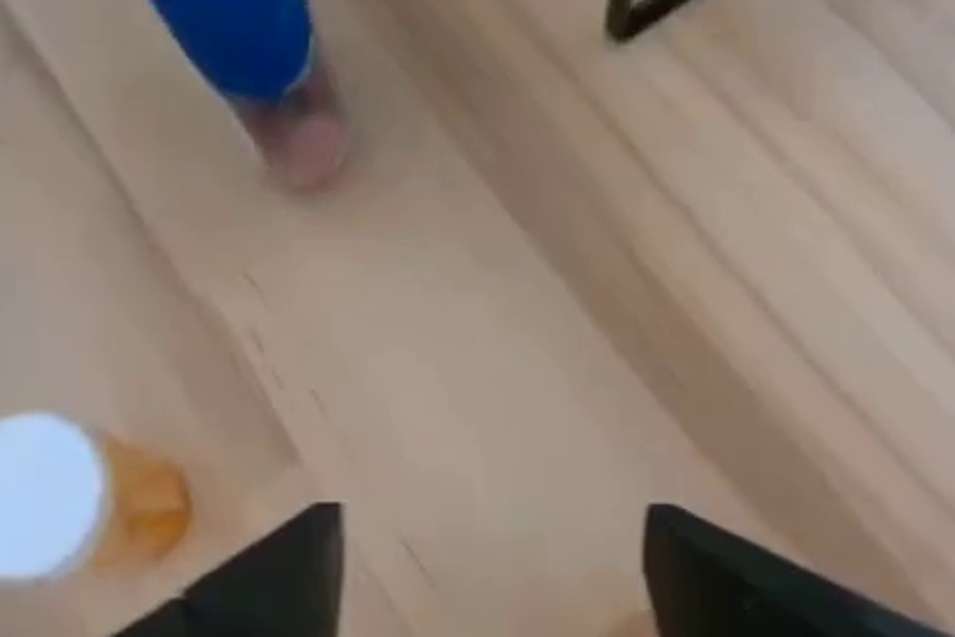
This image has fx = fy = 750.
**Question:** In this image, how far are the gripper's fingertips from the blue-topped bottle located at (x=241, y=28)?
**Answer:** 16 centimeters.

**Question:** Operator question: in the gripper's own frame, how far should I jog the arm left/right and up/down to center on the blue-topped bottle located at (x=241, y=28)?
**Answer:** Left 6 centimeters / up 8 centimeters.

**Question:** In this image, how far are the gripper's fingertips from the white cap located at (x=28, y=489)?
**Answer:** 15 centimeters.

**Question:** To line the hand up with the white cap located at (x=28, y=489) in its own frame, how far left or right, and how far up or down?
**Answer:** Left 12 centimeters / down 3 centimeters.

